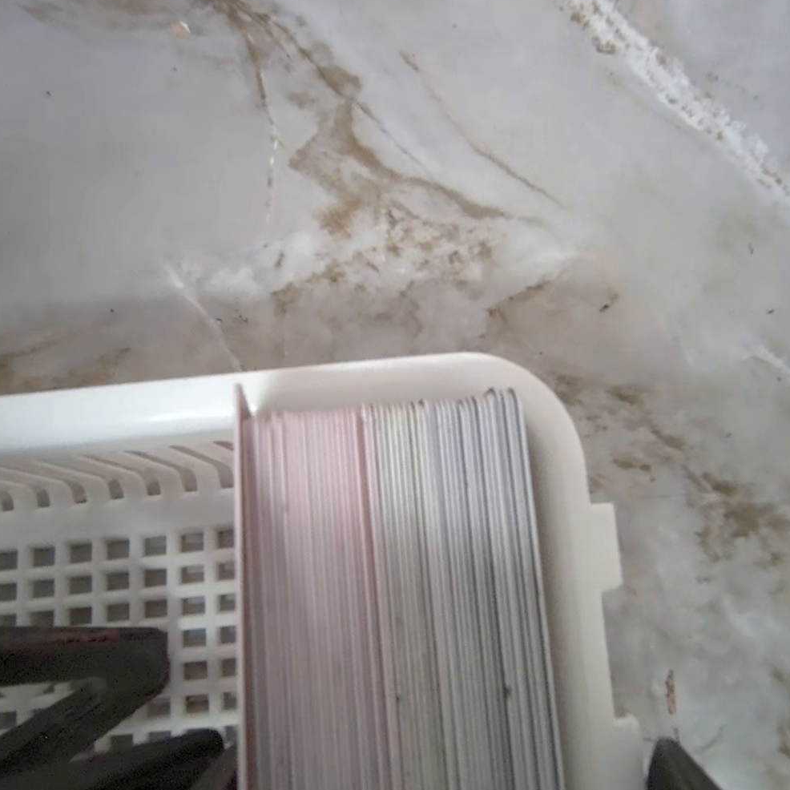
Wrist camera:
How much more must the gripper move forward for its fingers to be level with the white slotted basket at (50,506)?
5.3 cm.

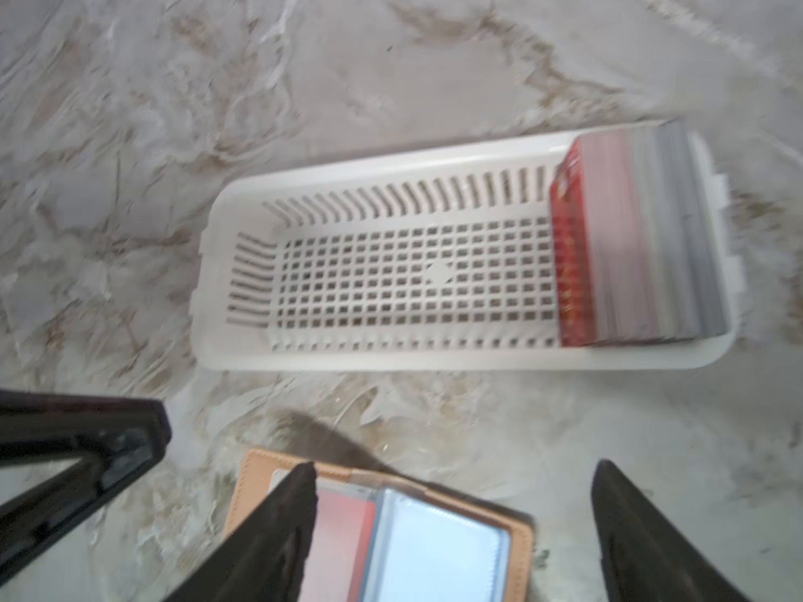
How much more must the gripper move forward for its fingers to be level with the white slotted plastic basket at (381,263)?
14.5 cm.

